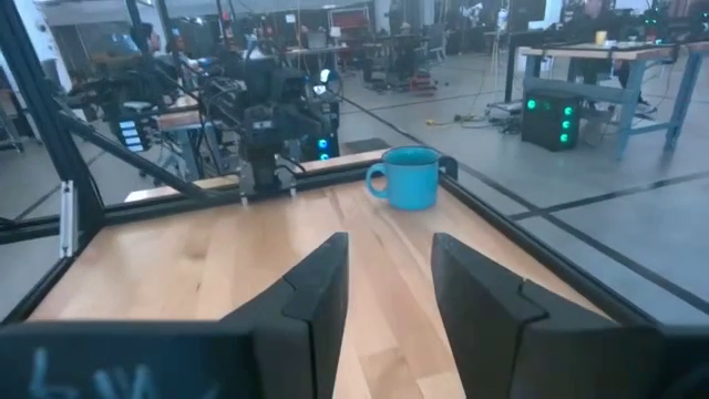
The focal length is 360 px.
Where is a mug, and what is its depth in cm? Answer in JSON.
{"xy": [410, 176], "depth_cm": 65.6}
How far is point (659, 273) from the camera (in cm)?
177.8
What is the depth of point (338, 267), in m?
0.083
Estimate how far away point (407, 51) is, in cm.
503.6
